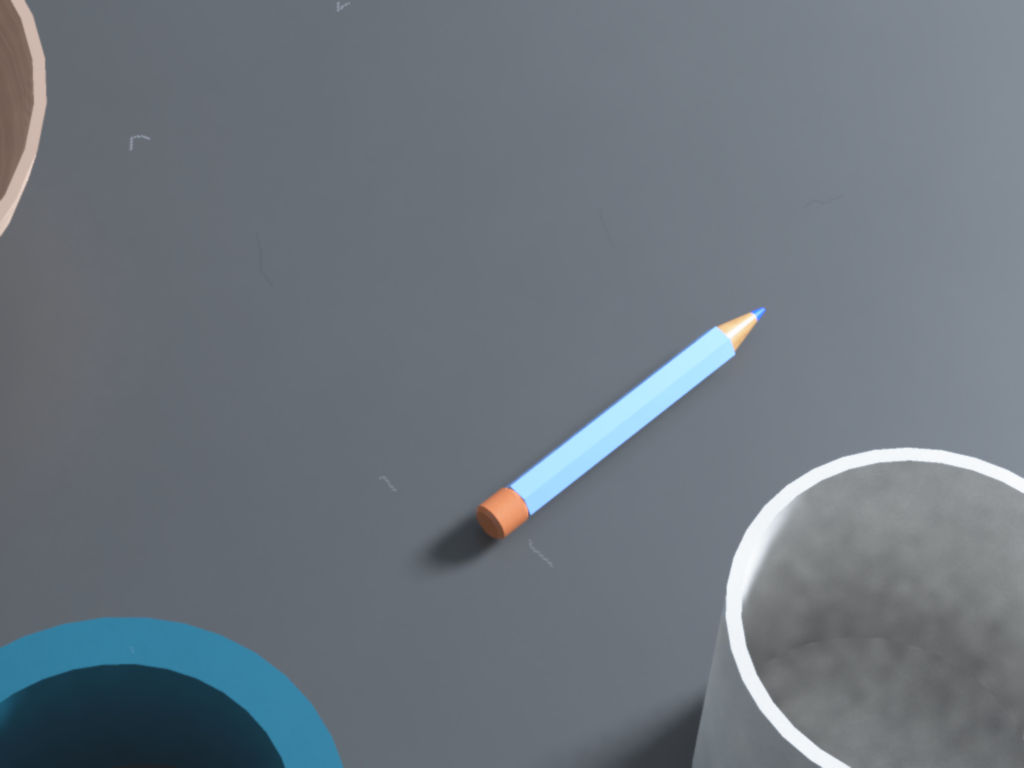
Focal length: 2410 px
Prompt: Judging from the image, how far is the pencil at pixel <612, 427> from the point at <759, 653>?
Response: Estimated: 2.8 in.

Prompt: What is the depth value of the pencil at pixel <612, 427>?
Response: 23.2 in, roughly.

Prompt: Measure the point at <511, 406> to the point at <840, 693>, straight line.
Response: approx 4.4 in

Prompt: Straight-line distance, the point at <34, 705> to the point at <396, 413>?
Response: Approximately 5.2 in.

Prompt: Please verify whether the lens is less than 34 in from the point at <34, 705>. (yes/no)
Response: Yes

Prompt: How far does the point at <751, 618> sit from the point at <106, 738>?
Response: About 5.7 in, straight-line.

